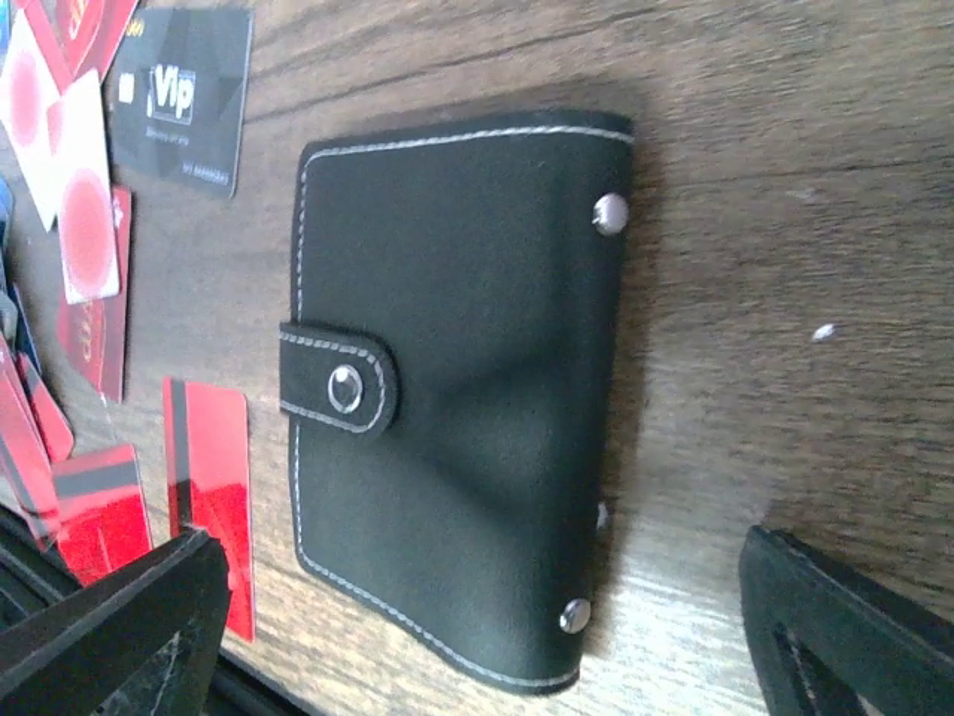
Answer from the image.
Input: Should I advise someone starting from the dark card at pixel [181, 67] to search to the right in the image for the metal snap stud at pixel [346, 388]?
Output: Yes.
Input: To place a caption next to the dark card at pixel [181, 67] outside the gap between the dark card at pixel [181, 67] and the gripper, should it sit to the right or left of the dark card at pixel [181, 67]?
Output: Left.
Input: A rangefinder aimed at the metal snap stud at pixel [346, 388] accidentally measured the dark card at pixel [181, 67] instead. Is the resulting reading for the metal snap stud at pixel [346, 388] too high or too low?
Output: Too high.
